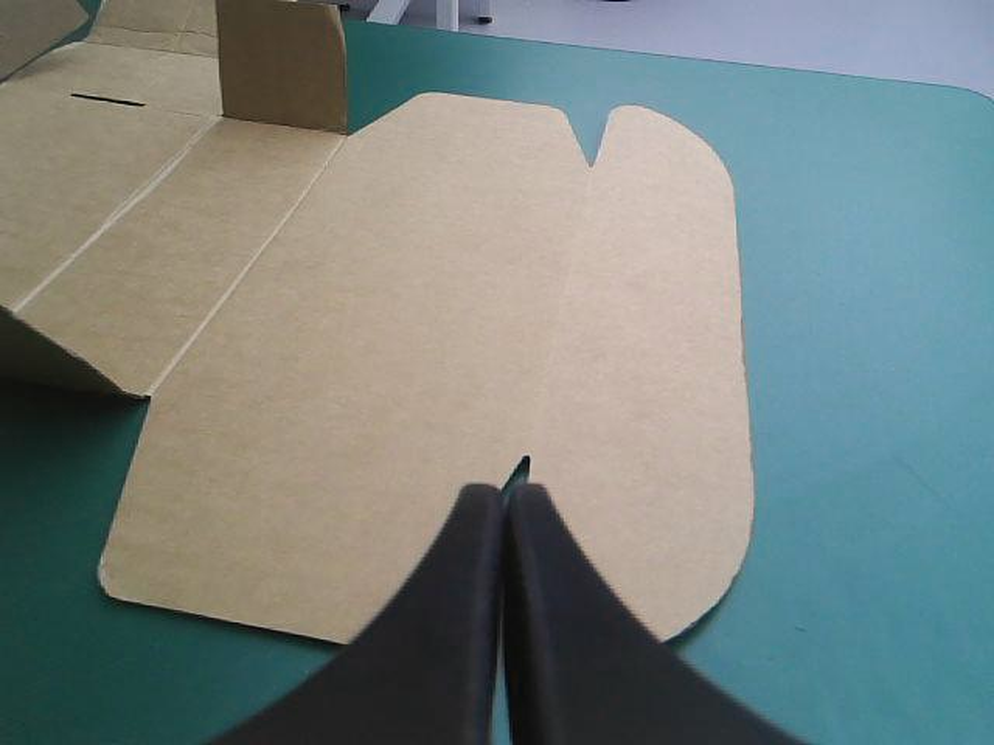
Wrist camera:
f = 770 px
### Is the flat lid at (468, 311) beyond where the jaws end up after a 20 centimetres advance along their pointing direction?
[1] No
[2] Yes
2

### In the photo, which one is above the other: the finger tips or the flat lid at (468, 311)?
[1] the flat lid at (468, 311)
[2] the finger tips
1

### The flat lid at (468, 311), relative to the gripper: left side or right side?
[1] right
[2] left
2

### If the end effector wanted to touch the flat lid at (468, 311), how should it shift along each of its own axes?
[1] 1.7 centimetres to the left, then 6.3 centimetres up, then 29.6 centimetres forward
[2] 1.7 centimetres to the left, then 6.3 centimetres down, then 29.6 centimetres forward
2

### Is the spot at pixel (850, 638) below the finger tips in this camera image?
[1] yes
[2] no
1

